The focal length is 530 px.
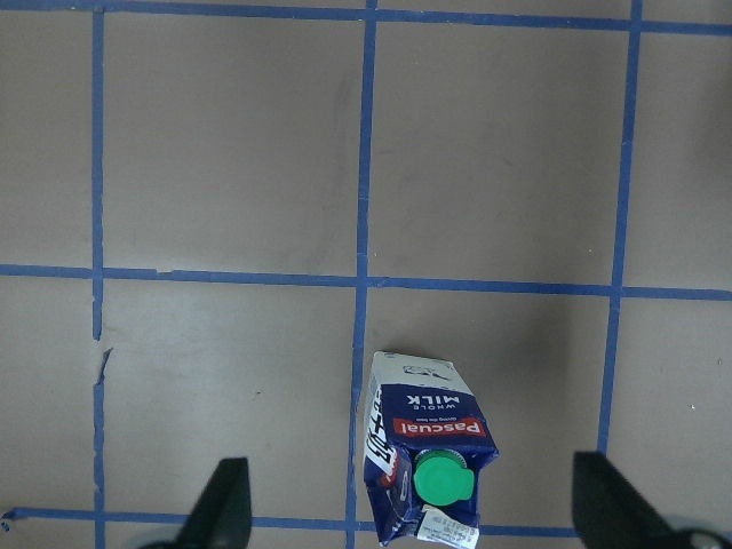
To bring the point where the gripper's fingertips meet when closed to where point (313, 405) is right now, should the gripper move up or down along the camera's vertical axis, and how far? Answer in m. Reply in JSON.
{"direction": "down", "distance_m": 0.065}

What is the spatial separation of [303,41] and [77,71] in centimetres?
20.5

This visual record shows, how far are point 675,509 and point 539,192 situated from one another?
340mm

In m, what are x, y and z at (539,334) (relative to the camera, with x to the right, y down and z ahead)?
(0.161, 0.055, 0.499)

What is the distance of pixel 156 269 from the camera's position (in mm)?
491

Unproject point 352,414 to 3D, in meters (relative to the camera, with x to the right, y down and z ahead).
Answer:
(-0.014, 0.132, 0.506)

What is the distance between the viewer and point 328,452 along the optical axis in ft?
1.671

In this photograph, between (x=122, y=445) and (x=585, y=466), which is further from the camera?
(x=122, y=445)

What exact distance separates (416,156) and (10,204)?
0.375 metres

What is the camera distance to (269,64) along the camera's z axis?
47.1cm

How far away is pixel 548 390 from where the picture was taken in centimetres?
50.4

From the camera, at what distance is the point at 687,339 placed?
0.500m

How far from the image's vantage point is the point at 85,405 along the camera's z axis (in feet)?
1.651

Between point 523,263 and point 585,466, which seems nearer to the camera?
point 585,466

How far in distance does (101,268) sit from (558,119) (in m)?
0.439

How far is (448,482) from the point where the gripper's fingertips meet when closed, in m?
0.169

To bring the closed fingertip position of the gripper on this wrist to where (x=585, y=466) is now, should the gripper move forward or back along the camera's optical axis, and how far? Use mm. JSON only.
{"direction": "back", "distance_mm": 23}

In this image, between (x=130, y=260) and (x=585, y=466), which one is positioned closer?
(x=585, y=466)

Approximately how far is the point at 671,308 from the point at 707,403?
101 millimetres

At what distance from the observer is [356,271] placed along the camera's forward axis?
19.37 inches

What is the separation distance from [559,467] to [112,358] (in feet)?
1.440

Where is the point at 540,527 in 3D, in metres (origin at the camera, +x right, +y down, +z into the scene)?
(0.169, 0.246, 0.518)

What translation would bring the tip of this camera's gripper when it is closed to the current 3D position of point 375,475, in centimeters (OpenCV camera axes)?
(-0.6, 8.3, 21.5)

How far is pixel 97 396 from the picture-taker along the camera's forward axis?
0.503m

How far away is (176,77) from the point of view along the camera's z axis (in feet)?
1.553
